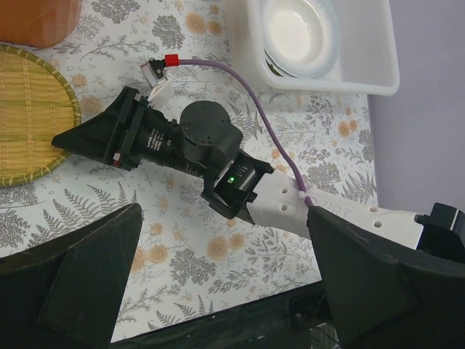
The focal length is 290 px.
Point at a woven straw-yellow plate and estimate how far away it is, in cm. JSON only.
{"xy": [39, 105], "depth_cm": 37.9}
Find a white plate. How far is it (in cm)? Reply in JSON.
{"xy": [301, 28], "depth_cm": 55.0}
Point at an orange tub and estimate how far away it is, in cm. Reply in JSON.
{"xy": [38, 23], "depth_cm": 32.5}
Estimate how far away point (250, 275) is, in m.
0.535
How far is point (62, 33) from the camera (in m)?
0.374
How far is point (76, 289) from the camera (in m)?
0.086
